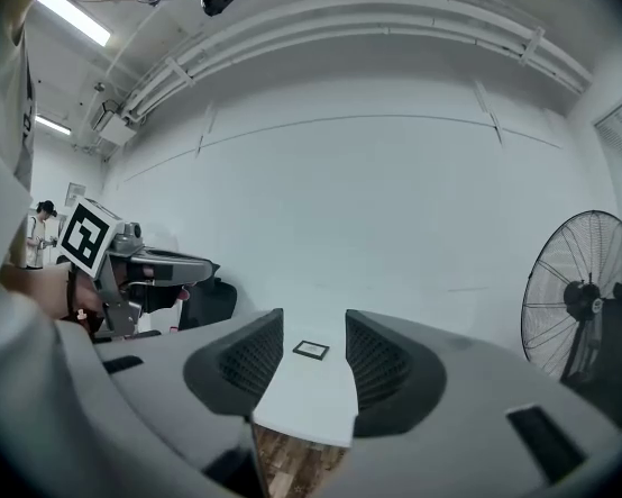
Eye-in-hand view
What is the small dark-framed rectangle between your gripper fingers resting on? It is resting on a white surface.
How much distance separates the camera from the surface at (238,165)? I'd estimate 109.1 cm.
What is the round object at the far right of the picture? A large black fan
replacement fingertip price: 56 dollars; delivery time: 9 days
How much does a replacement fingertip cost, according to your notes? 56 dollars
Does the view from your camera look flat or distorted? It looks distorted, with straight lines curving as through a fisheye lens.
